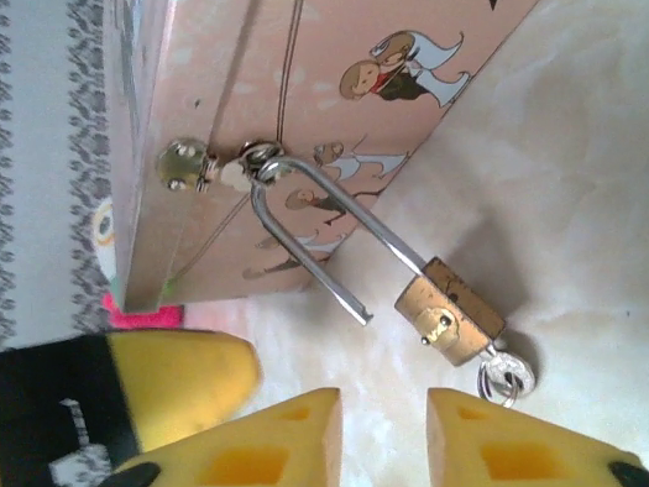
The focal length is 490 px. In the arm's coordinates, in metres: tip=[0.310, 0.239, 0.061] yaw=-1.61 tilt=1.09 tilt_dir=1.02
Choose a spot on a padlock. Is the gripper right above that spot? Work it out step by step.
Padlock: at (450, 314)
Where the gripper would land: (564, 370)
Gap right in the image ≈ -0.020 m
Gap up in the image ≈ 0.013 m
Image right, in the arm's axes = (cos(yaw), sin(yaw)) = (cos(-1.61), sin(-1.61)) = (-0.039, -0.999)
Image up, in the arm's axes = (-sin(yaw), cos(yaw)) = (0.999, -0.039)
Move = gap right × image right + gap up × image up = -0.020 × (-0.039, -0.999) + 0.013 × (0.999, -0.039) = (0.014, 0.019) m
Target = tip + move = (0.310, 0.239) + (0.014, 0.019) = (0.324, 0.258) m
Length of the move = √(0.014² + 0.019²) = 0.024 m
Lined up (within 0.02 m)? 0.024 ≥ 0.02, so no
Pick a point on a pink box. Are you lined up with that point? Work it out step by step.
Pink box: at (297, 27)
Where the gripper would land: (564, 370)
Gap right in the image ≈ -0.023 m
Gap up in the image ≈ 0.080 m
Image right, in the arm's axes = (cos(yaw), sin(yaw)) = (cos(-1.61), sin(-1.61)) = (-0.039, -0.999)
Image up, in the arm's axes = (-sin(yaw), cos(yaw)) = (0.999, -0.039)
Move = gap right × image right + gap up × image up = -0.023 × (-0.039, -0.999) + 0.080 × (0.999, -0.039) = (0.081, 0.020) m
Target = tip + move = (0.310, 0.239) + (0.081, 0.020) = (0.391, 0.259) m
Length of the move = √(0.081² + 0.020²) = 0.083 m
Lined up (within 0.02 m)? 0.083 ≥ 0.02, so no
